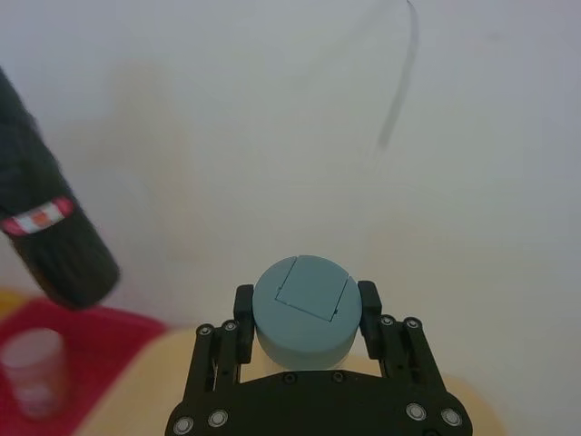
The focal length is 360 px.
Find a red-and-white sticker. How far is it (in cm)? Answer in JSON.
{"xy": [43, 217], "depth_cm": 20.8}
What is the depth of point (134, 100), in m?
0.324
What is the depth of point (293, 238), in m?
0.349
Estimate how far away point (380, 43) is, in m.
0.257
